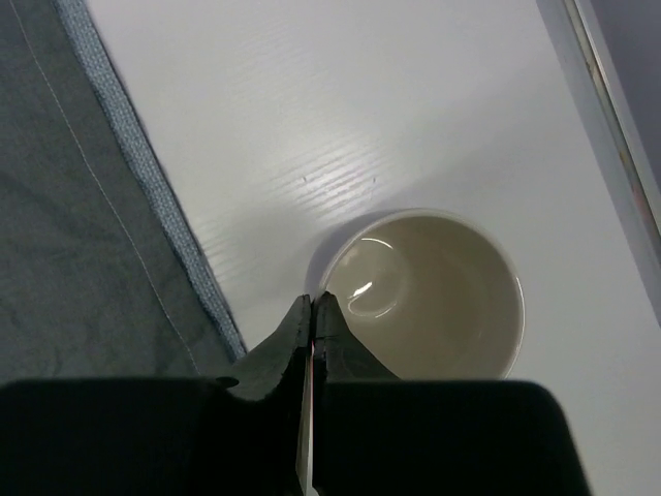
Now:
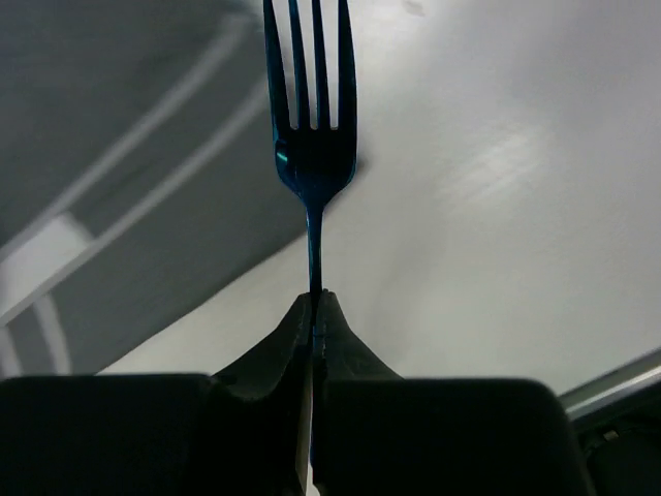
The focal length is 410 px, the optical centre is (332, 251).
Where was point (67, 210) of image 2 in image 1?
out of view
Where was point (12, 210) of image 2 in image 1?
out of view
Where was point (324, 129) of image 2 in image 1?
out of view
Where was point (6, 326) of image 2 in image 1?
out of view
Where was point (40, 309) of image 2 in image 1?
out of view
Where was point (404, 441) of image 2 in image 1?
on the gripper
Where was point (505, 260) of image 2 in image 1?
out of view
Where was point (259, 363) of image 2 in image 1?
on the gripper
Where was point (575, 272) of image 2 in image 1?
out of view
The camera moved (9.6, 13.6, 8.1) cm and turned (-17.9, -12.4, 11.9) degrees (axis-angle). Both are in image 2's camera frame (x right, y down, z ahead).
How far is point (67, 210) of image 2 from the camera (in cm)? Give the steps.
In image 1: out of view, so can't triangulate
Depth by eye ≈ 22.8 cm
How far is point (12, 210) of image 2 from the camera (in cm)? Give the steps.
In image 1: out of view, so can't triangulate
Depth by eye ≈ 22.9 cm
